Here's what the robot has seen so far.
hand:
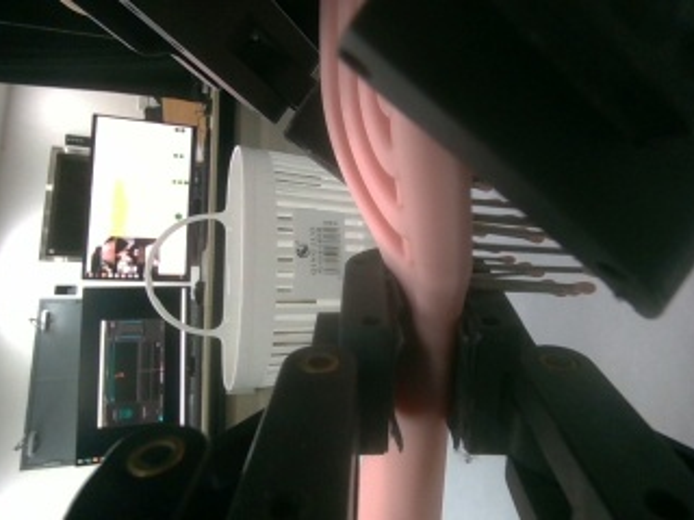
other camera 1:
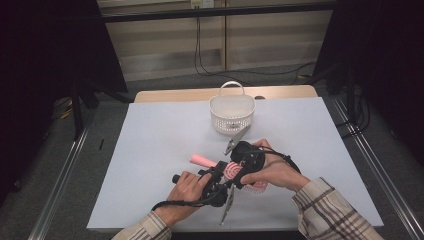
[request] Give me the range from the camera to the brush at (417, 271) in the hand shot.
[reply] 3.0 inches.
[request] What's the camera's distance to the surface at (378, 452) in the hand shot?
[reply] 3.1 inches.
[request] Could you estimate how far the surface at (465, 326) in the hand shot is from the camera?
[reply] 3.1 inches.
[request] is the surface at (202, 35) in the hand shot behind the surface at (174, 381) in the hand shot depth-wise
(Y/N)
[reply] N.
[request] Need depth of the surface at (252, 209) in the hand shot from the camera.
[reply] 10.1 inches.
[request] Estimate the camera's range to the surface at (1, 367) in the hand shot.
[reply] 140.5 inches.
